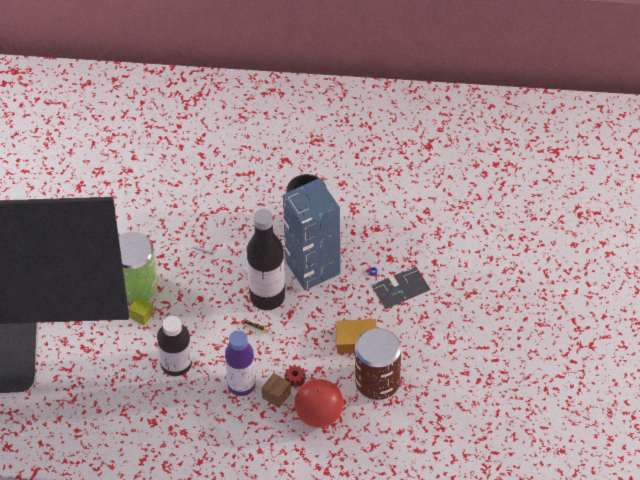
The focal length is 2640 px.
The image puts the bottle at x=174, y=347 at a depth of 14.0 ft.
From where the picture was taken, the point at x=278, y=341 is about 14.3 ft away.
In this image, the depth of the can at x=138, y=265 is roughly 14.2 ft.
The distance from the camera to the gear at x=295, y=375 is 14.2 ft.
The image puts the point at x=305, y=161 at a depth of 15.0 ft.
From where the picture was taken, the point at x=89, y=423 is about 14.1 ft away.
